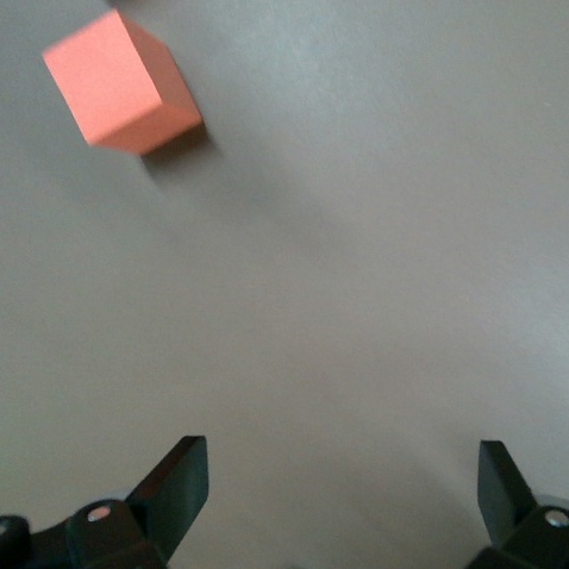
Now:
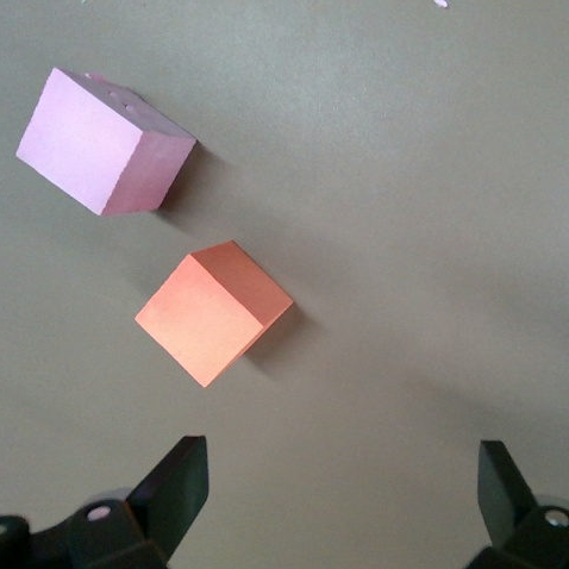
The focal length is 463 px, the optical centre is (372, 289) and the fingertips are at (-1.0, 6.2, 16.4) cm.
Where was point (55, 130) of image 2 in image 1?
out of view
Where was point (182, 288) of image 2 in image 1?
[98, 41]
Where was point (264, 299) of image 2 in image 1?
[174, 93]
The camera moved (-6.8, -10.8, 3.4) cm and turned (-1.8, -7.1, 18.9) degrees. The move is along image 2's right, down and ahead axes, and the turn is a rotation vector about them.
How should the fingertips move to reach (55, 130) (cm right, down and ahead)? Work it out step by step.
In image 1: out of view, so can't triangulate
Depth ≈ 26.4 cm
Right of the camera ≈ -18.3 cm
Down from the camera ≈ -9.2 cm
From the fingertips = (right, down, depth) - fingertips = (-18.3, -9.2, 26.4) - (-1.0, 6.2, 16.4) = (-17.3, -15.4, 10.0) cm
Would the fingertips close on that exact spot? no
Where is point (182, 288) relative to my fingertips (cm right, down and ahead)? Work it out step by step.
In image 1: (98, 41)
Lens distortion: small
Corrected for the turn = (98, 41) rotated by (1.8, 7.1, -18.9) degrees = (104, 129)
Parallax in y = 129 - 288 = -159 px
Pixels from centre = 129 - 289 = -160 px
Depth = (focal length · move down - pixels from centre · move ahead) / parallax = (463 · (-10.8) - (-160) · 3.4) / (-159) = (-5000.4 - (-544)) / (-159) = -4456.4 / (-159) = 28.0 cm
Right of the camera = (x - centre x) · depth / focal length = (182 - 372) · 28.0 / 463 = -11.5 cm
Down from the camera = (y - centre y) · depth / focal length = (288 - 289) · 28.0 / 463 = -0.1 cm
From the fingertips = (right, down, depth) - fingertips = (-11.5, -0.1, 28.0) - (-1.0, 6.2, 16.4) = (-10.5, -6.3, 11.6) cm
Would the fingertips close on that exact spot? no
